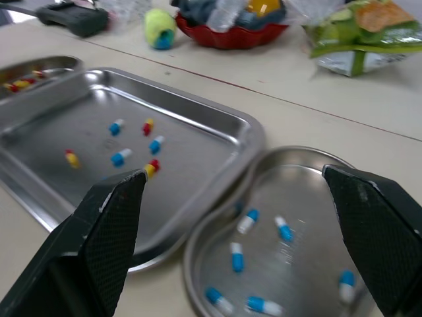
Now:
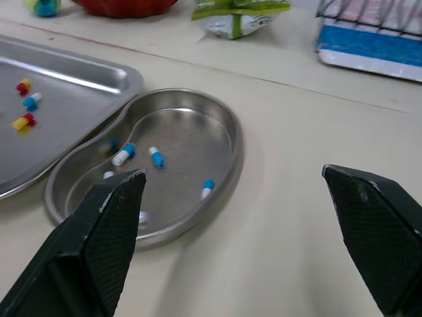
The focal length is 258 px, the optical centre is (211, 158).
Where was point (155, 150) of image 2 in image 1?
[283, 221]
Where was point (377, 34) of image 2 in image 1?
out of view
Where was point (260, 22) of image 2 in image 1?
[389, 60]
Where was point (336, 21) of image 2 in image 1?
out of view
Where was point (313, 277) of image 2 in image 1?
out of view
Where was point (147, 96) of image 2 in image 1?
[272, 154]
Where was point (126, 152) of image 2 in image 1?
[252, 219]
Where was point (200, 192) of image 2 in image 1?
[337, 288]
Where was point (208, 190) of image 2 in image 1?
[349, 287]
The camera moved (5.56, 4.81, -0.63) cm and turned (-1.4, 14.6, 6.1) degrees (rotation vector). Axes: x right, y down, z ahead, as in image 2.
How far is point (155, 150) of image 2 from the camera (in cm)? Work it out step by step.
Same point in image 1: (283, 221)
Lens distortion: small
With the camera's turn undone = (283, 221) rotated by (1.4, -14.6, -6.1) degrees = (221, 208)
Parallax in x = 221 - 155 = 66 px
Pixels from centre = 221 - 211 = 10 px
Depth = (focal length · move right - pixels from centre · move ahead) / parallax = (258 · 5.56 - 10 · (-0.63)) / 66 = (1434.48 - (-6.3)) / 66 = 1440.78 / 66 = 21.8 cm
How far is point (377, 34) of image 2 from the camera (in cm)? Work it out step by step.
Same point in image 1: out of view, so can't triangulate
Depth by eye ≈ 36.4 cm
